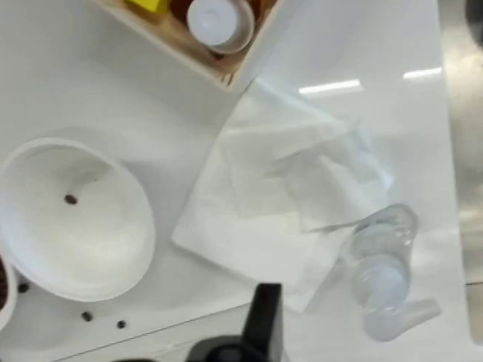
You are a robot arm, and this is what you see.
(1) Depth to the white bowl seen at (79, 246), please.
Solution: about 54.7 cm
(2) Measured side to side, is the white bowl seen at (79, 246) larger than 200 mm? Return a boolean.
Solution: false
